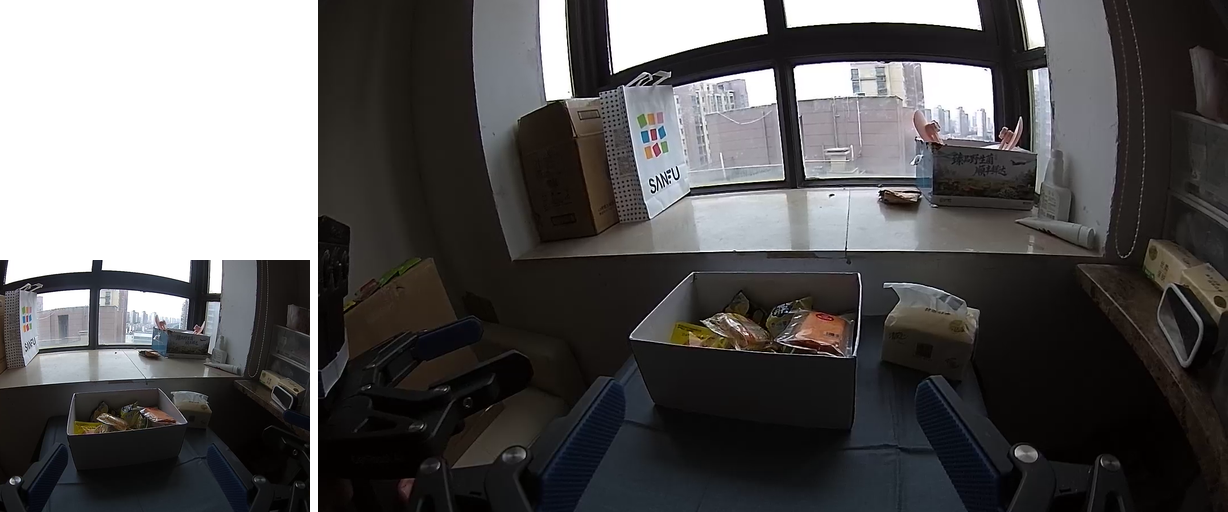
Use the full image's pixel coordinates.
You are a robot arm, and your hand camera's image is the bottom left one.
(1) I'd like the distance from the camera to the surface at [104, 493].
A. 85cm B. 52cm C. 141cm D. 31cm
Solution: D
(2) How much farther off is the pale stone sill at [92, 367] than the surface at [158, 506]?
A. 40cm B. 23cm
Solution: A
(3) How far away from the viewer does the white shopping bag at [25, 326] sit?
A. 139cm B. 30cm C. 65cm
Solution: C
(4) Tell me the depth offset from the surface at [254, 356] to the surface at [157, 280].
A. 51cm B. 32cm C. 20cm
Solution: C
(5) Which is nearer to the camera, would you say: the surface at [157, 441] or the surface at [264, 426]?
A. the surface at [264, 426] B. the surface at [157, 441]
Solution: B
